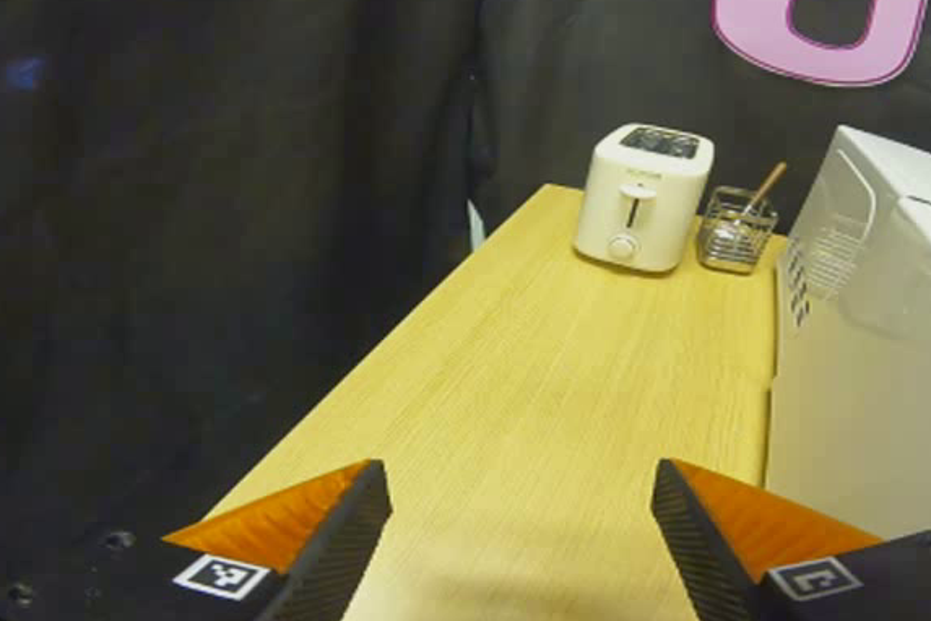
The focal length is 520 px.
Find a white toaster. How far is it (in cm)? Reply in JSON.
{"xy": [652, 163], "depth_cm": 49.3}
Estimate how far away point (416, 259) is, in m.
0.767
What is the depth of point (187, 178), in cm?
39.2
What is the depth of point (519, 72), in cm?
66.7
